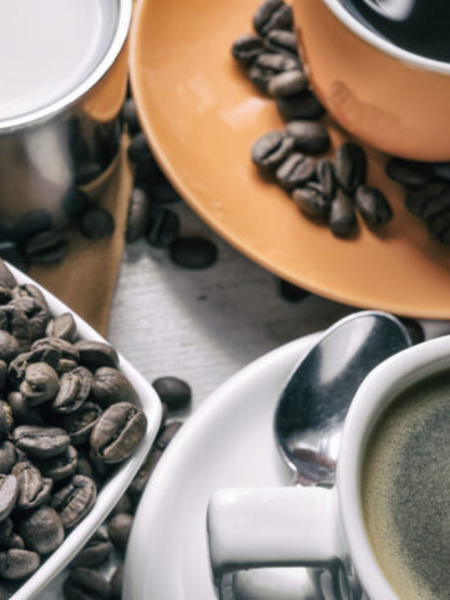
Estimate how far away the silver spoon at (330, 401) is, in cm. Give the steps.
Opposite edges: (391, 315), (295, 482)
Physical span parallel to the image plane ≈ 3.9 cm
Span in the image = √((391 − 295)² + (482 − 315)²) = 193 px
Focal length ≈ 1790 px
Distance from the camera = focal length × physical span ÷ span in the image = 1790 × 3.9 ÷ 193 = 36.2 cm
